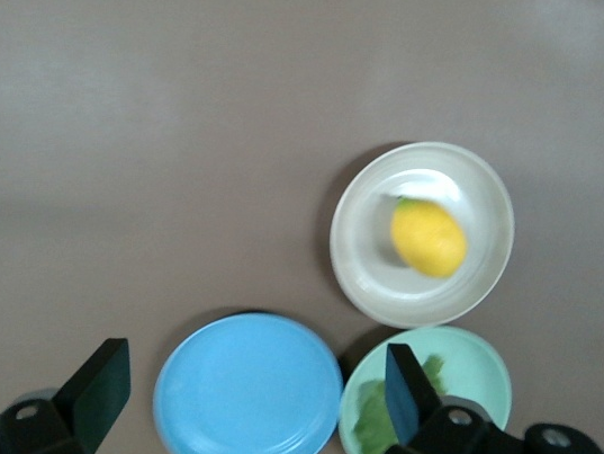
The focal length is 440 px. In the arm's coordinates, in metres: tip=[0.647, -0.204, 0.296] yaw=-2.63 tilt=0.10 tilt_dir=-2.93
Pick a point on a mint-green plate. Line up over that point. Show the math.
Mint-green plate: pixel (474, 373)
Where the gripper would land: (247, 225)
Offset right in the picture ≈ 0.252 m
Offset up in the picture ≈ -0.180 m
Picture right, in the arm's axes = (cos(yaw), sin(yaw)) = (cos(-2.63), sin(-2.63)) = (-0.872, -0.490)
Picture up, in the arm's axes = (-sin(yaw), cos(yaw)) = (0.490, -0.872)
Move = offset right × picture right + offset up × picture up = 0.252 × (-0.872, -0.490) + (-0.180) × (0.490, -0.872) = (-0.308, 0.033) m
New position = tip + move = (0.647, -0.204) + (-0.308, 0.033) = (0.339, -0.171) m
Distance to move = √((-0.308)² + 0.033²) = 0.310 m
Already lined up (within 0.02 m)? 0.310 ≥ 0.02, so no
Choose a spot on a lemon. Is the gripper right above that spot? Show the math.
Lemon: pixel (429, 239)
Where the gripper would land: (247, 225)
Offset right in the picture ≈ 0.169 m
Offset up in the picture ≈ -0.008 m
Picture right, in the arm's axes = (cos(yaw), sin(yaw)) = (cos(-2.63), sin(-2.63)) = (-0.872, -0.490)
Picture up, in the arm's axes = (-sin(yaw), cos(yaw)) = (0.490, -0.872)
Move = offset right × picture right + offset up × picture up = 0.169 × (-0.872, -0.490) + (-0.008) × (0.490, -0.872) = (-0.151, -0.076) m
New position = tip + move = (0.647, -0.204) + (-0.151, -0.076) = (0.496, -0.280) m
Distance to move = √((-0.151)² + (-0.076)²) = 0.169 m
Lined up (within 0.02 m)? 0.169 ≥ 0.02, so no
